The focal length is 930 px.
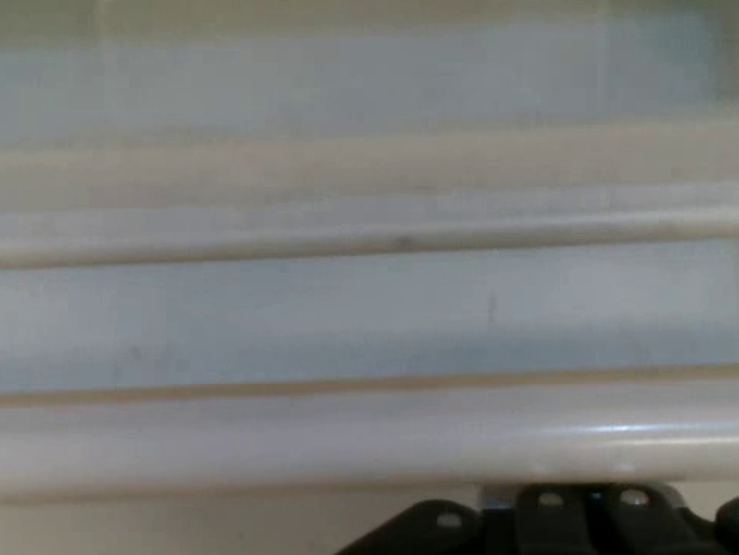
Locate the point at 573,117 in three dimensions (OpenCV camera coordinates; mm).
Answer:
(71, -56, 327)

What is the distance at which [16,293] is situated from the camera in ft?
1.00

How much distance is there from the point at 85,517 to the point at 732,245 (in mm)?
213

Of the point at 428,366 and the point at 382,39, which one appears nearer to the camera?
the point at 428,366

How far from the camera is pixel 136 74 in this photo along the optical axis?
353 millimetres

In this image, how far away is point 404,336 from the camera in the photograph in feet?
0.94

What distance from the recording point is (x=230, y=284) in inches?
11.89

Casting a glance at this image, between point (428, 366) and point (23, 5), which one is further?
point (23, 5)

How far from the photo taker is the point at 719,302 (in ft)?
0.94

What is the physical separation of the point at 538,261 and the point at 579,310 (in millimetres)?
22

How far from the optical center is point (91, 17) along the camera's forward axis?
1.206 feet

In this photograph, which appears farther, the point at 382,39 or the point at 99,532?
the point at 382,39

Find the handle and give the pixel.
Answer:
(357, 432)

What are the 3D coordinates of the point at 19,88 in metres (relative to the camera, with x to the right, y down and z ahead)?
(-0.129, -0.070, 0.353)

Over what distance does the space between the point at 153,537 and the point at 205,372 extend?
0.05 meters

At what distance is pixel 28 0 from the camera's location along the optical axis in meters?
0.37

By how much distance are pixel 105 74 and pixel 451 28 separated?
0.427 ft

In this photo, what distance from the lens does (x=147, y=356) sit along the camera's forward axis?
291mm
